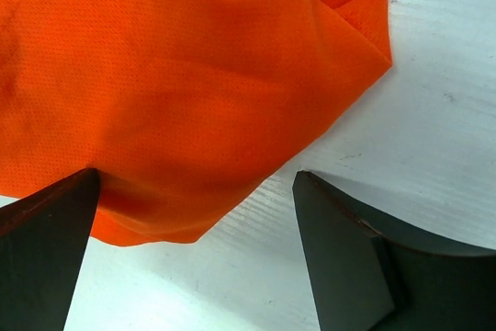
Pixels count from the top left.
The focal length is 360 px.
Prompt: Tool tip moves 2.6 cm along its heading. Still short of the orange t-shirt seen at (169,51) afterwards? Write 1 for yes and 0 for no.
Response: 0

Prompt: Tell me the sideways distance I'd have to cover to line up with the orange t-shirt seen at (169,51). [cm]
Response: 0.7 left

